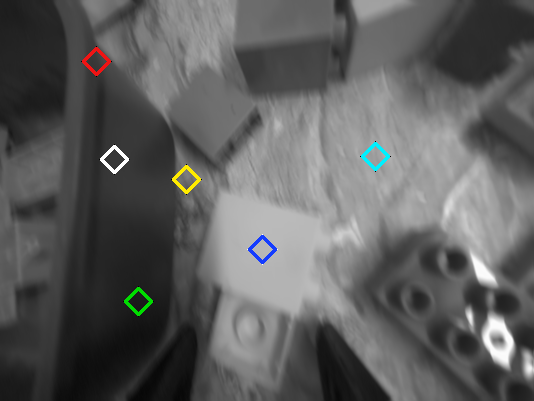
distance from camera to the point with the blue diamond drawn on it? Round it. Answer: Close to 0.08 metres.
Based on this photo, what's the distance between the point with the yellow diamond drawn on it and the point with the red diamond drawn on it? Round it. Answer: Roughly 0.06 metres.
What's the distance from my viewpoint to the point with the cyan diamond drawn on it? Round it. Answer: The depth is 0.10 metres.
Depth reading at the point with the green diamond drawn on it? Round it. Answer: Roughly 0.08 metres from the viewpoint.
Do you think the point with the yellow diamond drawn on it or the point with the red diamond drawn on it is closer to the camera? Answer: The point with the red diamond drawn on it, I think.
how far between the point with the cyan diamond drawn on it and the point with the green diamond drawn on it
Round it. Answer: Looks like 0.11 metres.
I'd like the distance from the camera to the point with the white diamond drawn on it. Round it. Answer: It's roughly 0.07 metres from the lens.
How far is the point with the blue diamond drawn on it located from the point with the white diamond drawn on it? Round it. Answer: It's about 0.05 metres.
